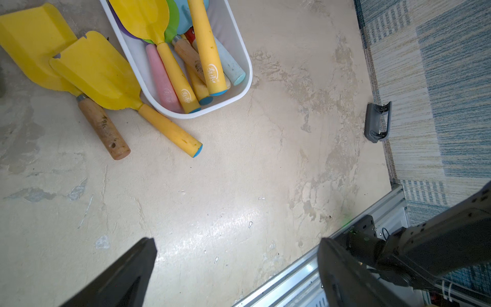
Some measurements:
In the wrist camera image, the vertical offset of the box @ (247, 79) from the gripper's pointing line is 6 centimeters up.
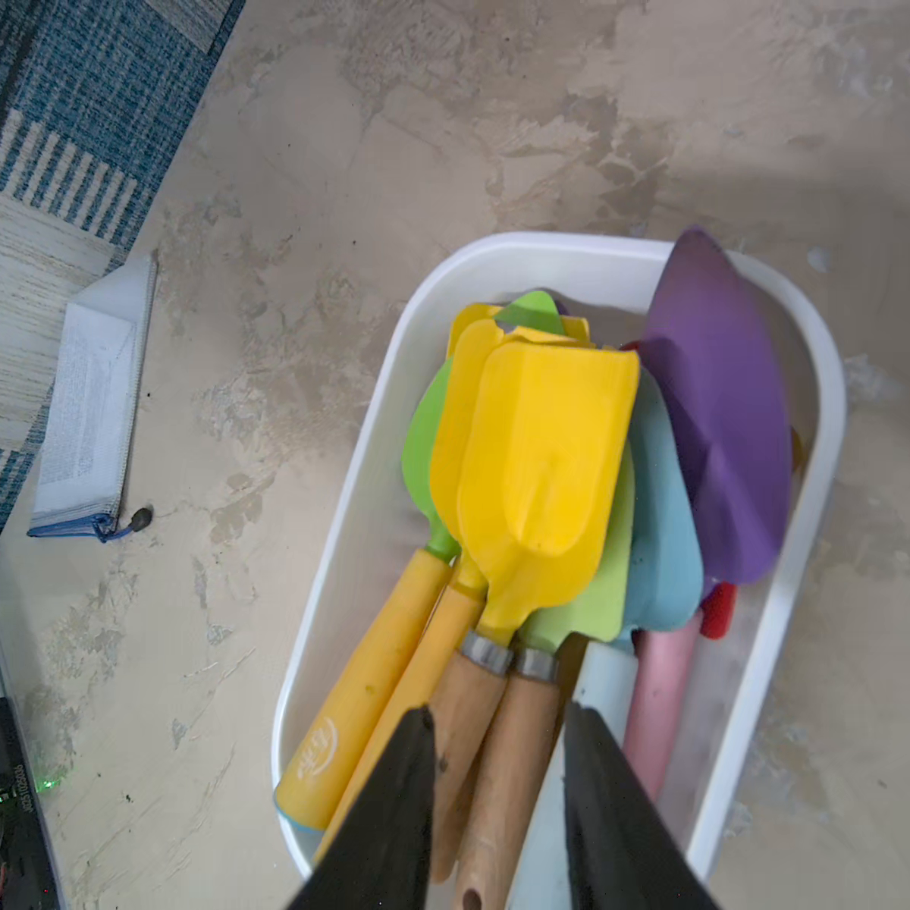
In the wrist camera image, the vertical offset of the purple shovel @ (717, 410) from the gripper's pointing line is 3 centimeters up.
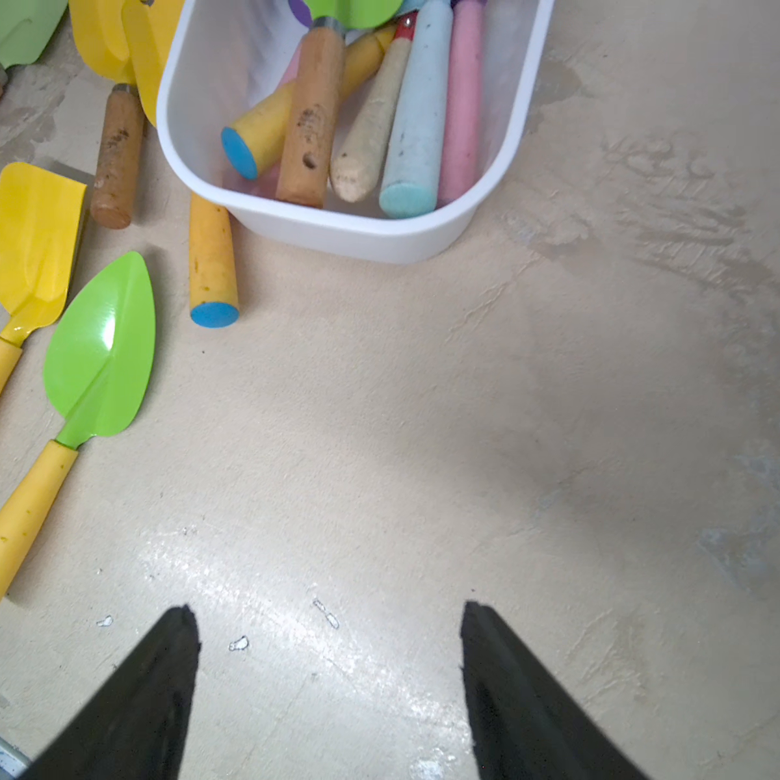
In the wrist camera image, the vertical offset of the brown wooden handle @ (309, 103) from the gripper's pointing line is 11 centimeters up.
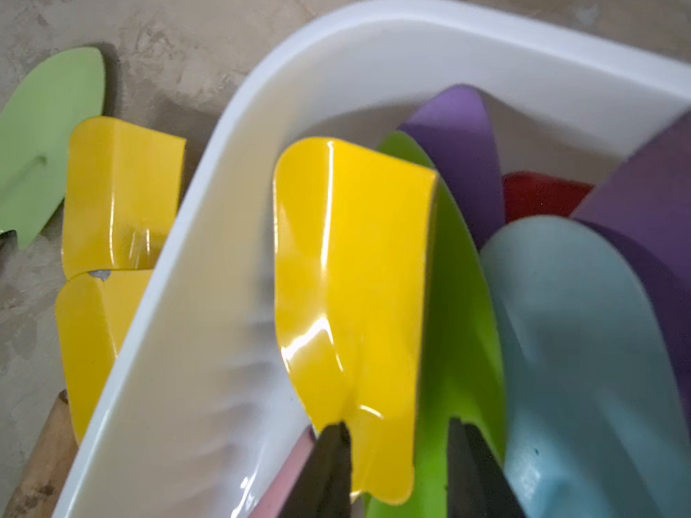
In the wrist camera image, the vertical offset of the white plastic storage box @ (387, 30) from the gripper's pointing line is 7 centimeters up.
